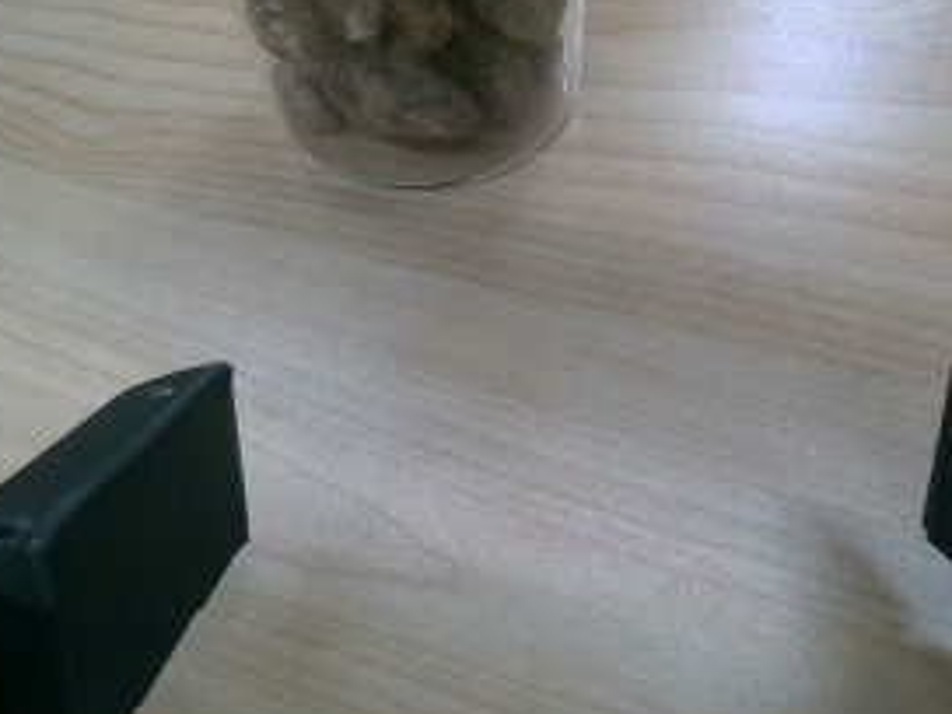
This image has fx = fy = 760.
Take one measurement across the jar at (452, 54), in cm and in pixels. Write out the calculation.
True size ~ 5.8 cm
Edges: (257, 54), (579, 54)
Size in pixels = 579 - 257 = 322 px
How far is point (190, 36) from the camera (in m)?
0.174
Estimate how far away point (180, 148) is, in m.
0.154
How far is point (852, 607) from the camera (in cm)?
10.4
